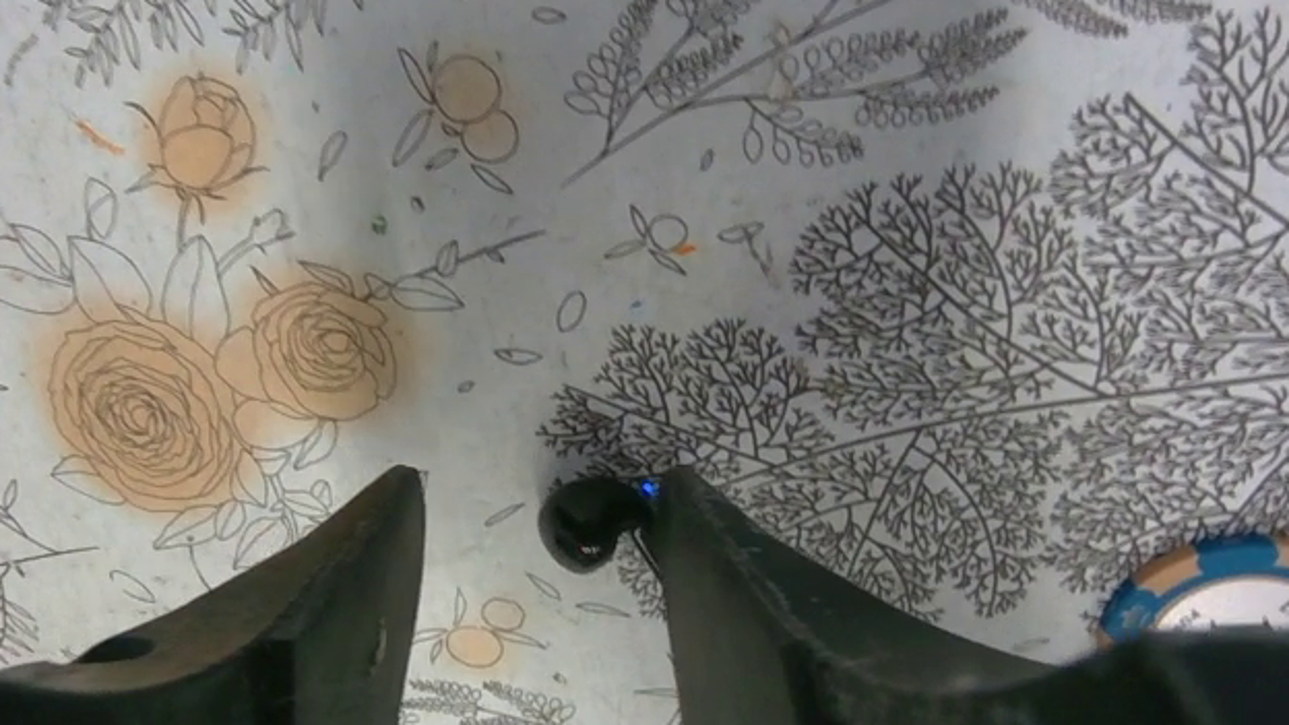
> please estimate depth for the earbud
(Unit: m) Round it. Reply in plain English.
The range from the camera to the earbud is 0.16 meters.
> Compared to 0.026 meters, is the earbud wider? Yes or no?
No.
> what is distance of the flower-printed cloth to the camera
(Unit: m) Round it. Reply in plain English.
Measured from the camera, the flower-printed cloth is 0.15 meters away.
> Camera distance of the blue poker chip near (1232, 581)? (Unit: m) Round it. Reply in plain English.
Relative to the camera, the blue poker chip near (1232, 581) sits at a depth of 0.14 meters.
